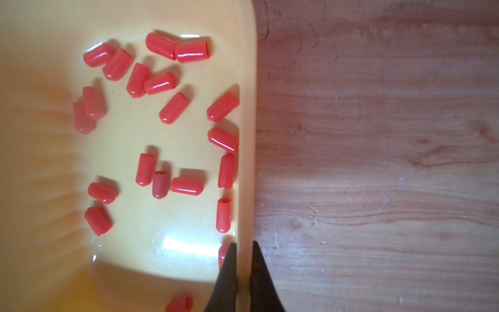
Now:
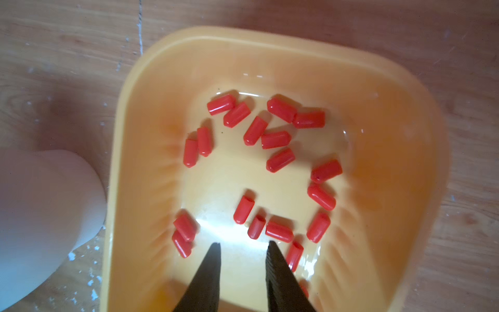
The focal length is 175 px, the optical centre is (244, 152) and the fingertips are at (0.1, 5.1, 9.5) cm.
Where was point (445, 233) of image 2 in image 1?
[278, 241]
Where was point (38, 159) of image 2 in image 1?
out of view
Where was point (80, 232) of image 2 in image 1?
out of view
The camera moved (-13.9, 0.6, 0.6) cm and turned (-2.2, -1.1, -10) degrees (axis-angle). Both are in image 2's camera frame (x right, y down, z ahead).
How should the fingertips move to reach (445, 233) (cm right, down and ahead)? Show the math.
Same point in image 1: (278, 241)
Lens distortion: small
Without the rotation = (278, 241) rotated by (2.2, 1.1, 10) degrees = (266, 238)
Shift in x = 266 - 445 = -179 px
Pixels from centre = 266 - 244 = 22 px
Depth = (focal length * move right - pixels from centre * move ahead) / shift = (175 * (-13.9) - 22 * 0.6) / (-179) = (-2432.5 - 13.2) / (-179) = -2445.7 / (-179) = 13.7 cm
Right of the camera ≈ 15.8 cm
Down from the camera ≈ 5.9 cm
Offset = (right, down, depth) - fingertips = (15.8, 5.9, 13.7) - (0.1, 5.1, 9.5) = (15.7, 0.8, 4.2) cm
Between the fingers? no
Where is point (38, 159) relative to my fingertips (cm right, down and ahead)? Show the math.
Same point in image 1: out of view, so can't triangulate
Depth by eye ≈ 15.2 cm
Right of the camera = (x - centre x) * depth / focal length = (38 - 244) * 15.2 / 175 = -17.9 cm
Down from the camera = (y - centre y) * depth / focal length = (159 - 152) * 15.2 / 175 = 0.6 cm
Offset = (right, down, depth) - fingertips = (-17.9, 0.6, 15.2) - (0.1, 5.1, 9.5) = (-18.0, -4.5, 5.7) cm
Between the fingers? no
